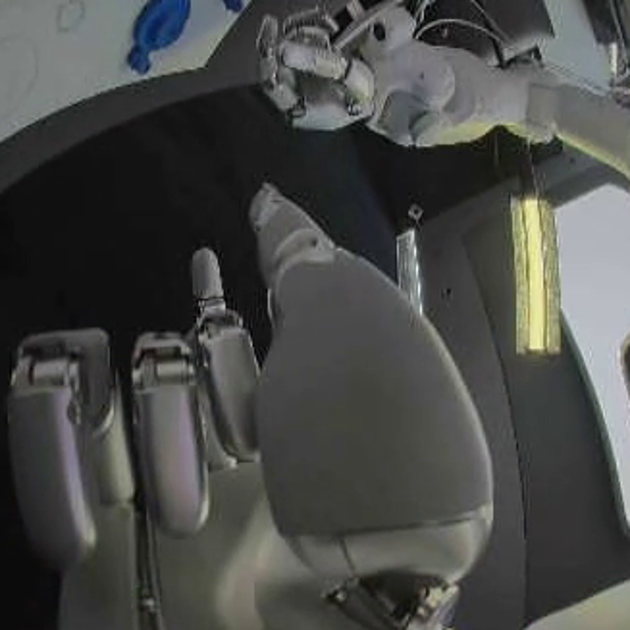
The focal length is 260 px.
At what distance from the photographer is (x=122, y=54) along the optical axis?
0.499 ft

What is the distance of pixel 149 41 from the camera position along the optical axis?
0.155 meters

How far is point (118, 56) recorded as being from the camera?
0.491 ft

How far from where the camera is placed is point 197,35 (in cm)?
22.3

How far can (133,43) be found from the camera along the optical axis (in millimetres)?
152

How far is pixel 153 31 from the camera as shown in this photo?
5.88 inches
